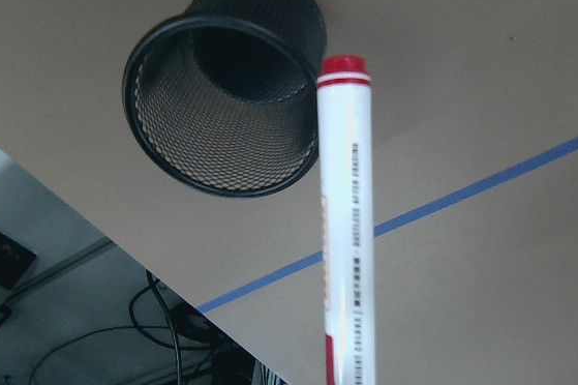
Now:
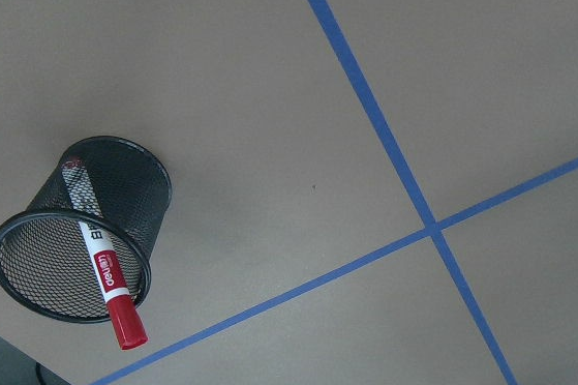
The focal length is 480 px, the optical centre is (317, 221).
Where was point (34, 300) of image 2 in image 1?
[172, 162]
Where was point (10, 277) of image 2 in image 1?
[145, 128]
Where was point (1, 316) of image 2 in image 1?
[116, 216]
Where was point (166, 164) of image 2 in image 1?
[324, 5]
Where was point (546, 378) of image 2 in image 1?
out of view
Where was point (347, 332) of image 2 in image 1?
[515, 252]
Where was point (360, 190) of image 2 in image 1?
[576, 45]
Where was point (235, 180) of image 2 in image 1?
[409, 30]
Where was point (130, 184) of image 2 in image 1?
[292, 11]
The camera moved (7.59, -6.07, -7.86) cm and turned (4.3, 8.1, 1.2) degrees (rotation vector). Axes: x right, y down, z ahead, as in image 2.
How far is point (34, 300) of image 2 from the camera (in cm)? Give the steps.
Match in image 1: (172, 162)
Lens distortion: small
Corrected for the turn = (172, 162) rotated by (-4.3, -8.1, -1.2) degrees = (94, 200)
Parallax in y = 200 - 300 = -100 px
Pixels from centre = 200 - 221 = -21 px
Depth = (focal length * move down - pixels from centre * move ahead) / parallax = (480 * (-6.07) - (-21) * (-7.86)) / (-100) = (-2913.6 - 165.06) / (-100) = -3078.66 / (-100) = 30.8 cm
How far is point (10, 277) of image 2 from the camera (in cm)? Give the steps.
Match in image 1: (145, 128)
Lens distortion: small
Corrected for the turn = (145, 128) rotated by (-4.3, -8.1, -1.2) degrees = (65, 165)
Parallax in y = 165 - 277 = -112 px
Pixels from centre = 165 - 221 = -56 px
Depth = (focal length * move down - pixels from centre * move ahead) / parallax = (480 * (-6.07) - (-56) * (-7.86)) / (-112) = (-2913.6 - 440.16) / (-112) = -3353.76 / (-112) = 29.9 cm
